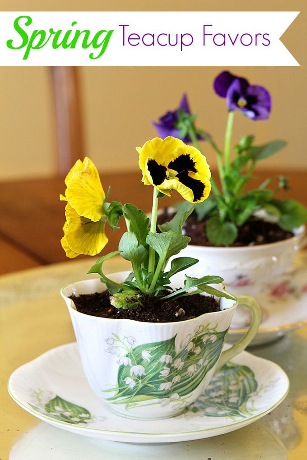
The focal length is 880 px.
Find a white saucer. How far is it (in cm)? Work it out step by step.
Pixel: (93, 418)
Edges: (13, 397), (280, 402)
Size in pixels = √((280 − 13)² + (402 − 397)²) = 267 px
Actual size ≈ 14.0 cm
Distance from the camera = focal length × actual size ÷ size in pixels = 880 × 14.0 ÷ 267 = 46.1 cm
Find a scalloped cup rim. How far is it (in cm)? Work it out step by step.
Pixel: (130, 320)
Edges: (61, 295), (234, 307)
Size in pixels = √((234 − 61)² + (307 − 295)²) = 173 px
Actual size ≈ 8.8 cm
Distance from the camera = focal length × actual size ÷ size in pixels = 880 × 8.8 ÷ 173 = 44.8 cm
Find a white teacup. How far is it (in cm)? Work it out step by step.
Pixel: (153, 353)
Edges: (80, 354), (247, 345)
Size in pixels = √((247 − 80)² + (354 − 345)²) = 167 px
Actual size ≈ 8.4 cm
Distance from the camera = focal length × actual size ÷ size in pixels = 880 × 8.4 ÷ 167 = 44.3 cm
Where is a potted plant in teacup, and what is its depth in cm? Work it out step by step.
Pixel: (148, 298)
Edges: (139, 148), (162, 417)
Size in pixels = √((162 − 139)² + (417 − 148)²) = 270 px
Actual size ≈ 13.5 cm
Distance from the camera = focal length × actual size ÷ size in pixels = 880 × 13.5 ÷ 270 = 44.0 cm
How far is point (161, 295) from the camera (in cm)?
44.9
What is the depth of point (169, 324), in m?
0.42
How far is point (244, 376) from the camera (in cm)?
49.3
